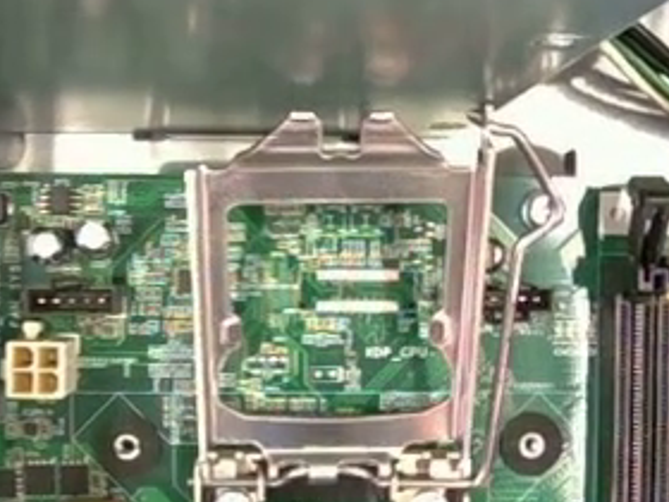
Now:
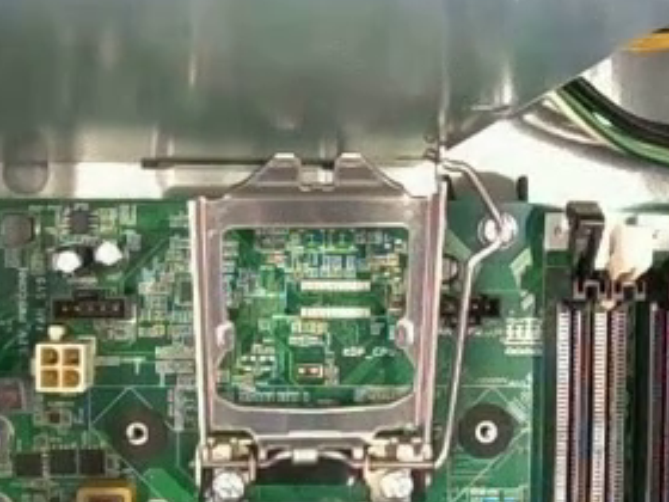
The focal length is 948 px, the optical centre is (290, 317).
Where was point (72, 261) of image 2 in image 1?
[51, 245]
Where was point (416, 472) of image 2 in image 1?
[452, 491]
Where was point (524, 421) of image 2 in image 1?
[577, 433]
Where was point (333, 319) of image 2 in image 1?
[355, 313]
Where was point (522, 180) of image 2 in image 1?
[570, 156]
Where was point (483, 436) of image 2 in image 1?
[529, 450]
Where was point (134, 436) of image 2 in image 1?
[124, 450]
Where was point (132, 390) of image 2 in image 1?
[121, 397]
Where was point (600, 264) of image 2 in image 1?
out of view
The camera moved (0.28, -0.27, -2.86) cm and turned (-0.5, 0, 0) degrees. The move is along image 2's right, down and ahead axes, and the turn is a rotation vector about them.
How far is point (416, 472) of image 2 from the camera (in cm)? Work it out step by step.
In image 1: (452, 491)
Lens distortion: small
Without the rotation = (452, 491) rotated by (0.5, 0, 0) degrees = (452, 482)
Disparity in x = 452 - 416 = 36 px
Pixels from centre = 452 - 290 = 162 px
Depth = (focal length * move right - pixels from centre * move ahead) / disparity = (948 * 0.28 - 162 * (-2.86)) / 36 = (265.44 - (-463.32)) / 36 = 728.76 / 36 = 20.2 cm
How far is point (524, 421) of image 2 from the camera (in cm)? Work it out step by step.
In image 1: (577, 433)
Lens distortion: small
Without the rotation = (577, 433) rotated by (0.5, 0, 0) degrees = (577, 425)
Disparity in x = 577 - 524 = 53 px
Pixels from centre = 577 - 290 = 287 px
Depth = (focal length * move right - pixels from centre * move ahead) / disparity = (948 * 0.28 - 287 * (-2.86)) / 53 = (265.44 - (-820.82)) / 53 = 1086.26 / 53 = 20.5 cm
